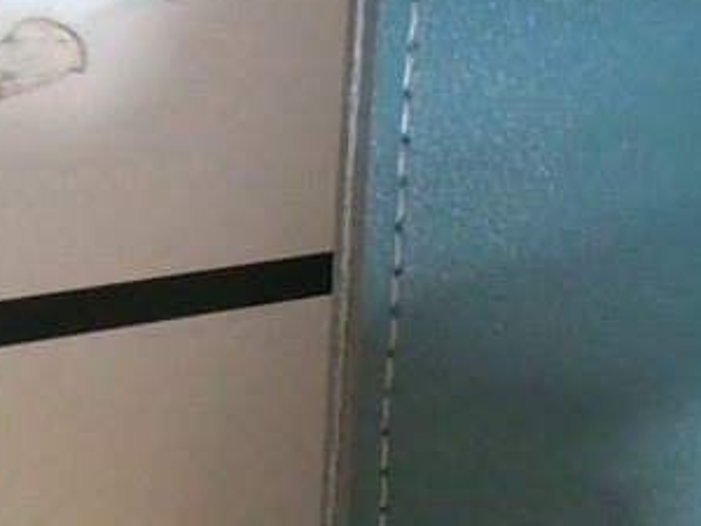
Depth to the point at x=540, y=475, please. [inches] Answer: It's 2.9 inches away.
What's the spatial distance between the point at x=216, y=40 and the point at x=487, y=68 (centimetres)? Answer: Roughly 2.7 centimetres.
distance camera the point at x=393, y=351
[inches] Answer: Somewhere near 2.6 inches.
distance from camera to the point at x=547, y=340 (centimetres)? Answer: It's about 7.2 centimetres away.
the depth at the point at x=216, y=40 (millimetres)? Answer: Roughly 83 millimetres from the viewpoint.
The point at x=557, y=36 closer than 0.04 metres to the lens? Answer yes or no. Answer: no
